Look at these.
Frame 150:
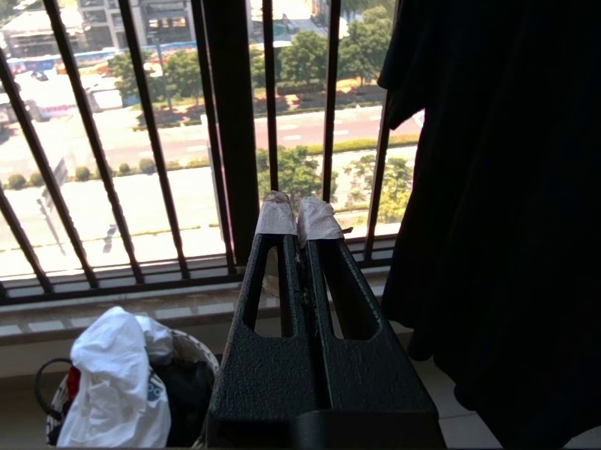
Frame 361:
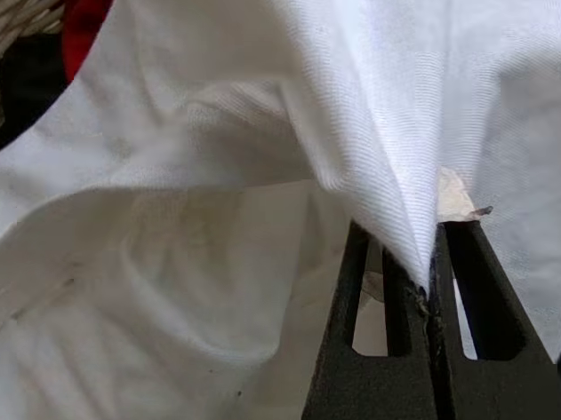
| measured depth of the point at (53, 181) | 0.173 meters. |
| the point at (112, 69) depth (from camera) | 0.165 meters. |
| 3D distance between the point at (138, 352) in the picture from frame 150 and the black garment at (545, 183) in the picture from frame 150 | 0.739 meters. |
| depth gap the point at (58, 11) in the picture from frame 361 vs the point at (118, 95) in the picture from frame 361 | 0.065 meters. |
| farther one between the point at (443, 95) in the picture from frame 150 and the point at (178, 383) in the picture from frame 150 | The point at (178, 383) in the picture from frame 150. |
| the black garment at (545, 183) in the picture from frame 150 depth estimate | 0.422 meters. |
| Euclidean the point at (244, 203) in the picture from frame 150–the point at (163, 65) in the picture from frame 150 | 0.374 meters. |
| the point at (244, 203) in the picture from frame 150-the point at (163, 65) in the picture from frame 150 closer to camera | The point at (163, 65) in the picture from frame 150. |
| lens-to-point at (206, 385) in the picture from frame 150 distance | 0.854 meters. |
